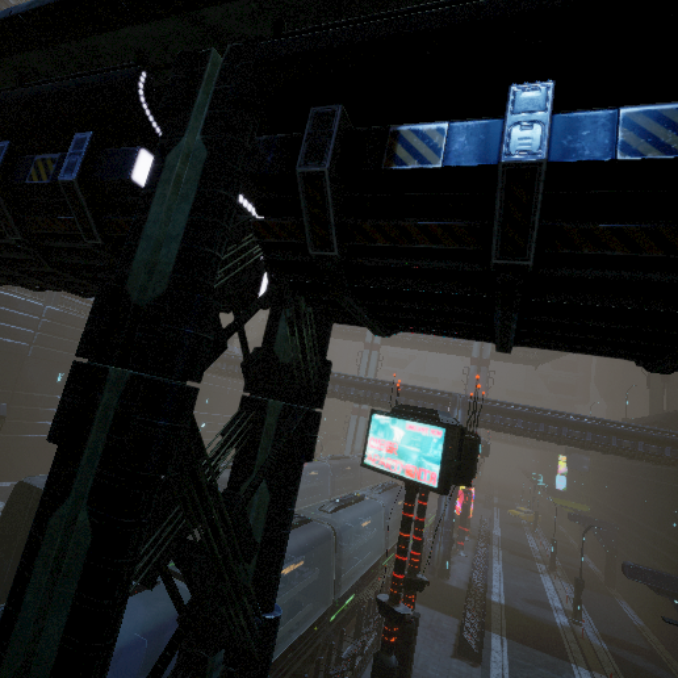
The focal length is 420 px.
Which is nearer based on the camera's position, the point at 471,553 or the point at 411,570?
the point at 411,570

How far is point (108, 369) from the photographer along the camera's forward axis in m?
3.18

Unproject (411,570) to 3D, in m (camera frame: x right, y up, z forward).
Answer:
(2.02, -6.56, 12.61)

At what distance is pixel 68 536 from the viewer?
9.91 feet

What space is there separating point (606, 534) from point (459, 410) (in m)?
19.0

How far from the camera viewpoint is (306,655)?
1488 cm

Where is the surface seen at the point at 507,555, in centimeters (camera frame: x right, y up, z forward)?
(1492, -1915, 3991)

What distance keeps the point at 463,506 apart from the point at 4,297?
37.6 meters

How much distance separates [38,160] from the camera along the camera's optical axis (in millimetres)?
4237

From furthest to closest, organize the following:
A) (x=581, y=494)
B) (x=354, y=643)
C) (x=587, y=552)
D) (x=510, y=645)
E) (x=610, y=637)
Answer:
1. (x=581, y=494)
2. (x=587, y=552)
3. (x=610, y=637)
4. (x=510, y=645)
5. (x=354, y=643)

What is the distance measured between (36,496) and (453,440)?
507 inches

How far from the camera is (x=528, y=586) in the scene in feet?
105

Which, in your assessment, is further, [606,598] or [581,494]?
[581,494]

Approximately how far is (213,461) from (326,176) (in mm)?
3527

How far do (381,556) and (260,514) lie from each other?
21.2 meters

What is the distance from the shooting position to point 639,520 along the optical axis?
112 ft

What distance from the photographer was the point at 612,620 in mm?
29127

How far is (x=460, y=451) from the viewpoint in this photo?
378 inches

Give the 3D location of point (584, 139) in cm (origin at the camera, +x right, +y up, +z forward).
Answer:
(140, 115, 242)

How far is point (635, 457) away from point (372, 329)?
98.0 feet

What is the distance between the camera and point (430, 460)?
32.7 feet

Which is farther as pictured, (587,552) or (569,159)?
(587,552)

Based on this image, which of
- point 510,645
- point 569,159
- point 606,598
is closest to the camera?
point 569,159
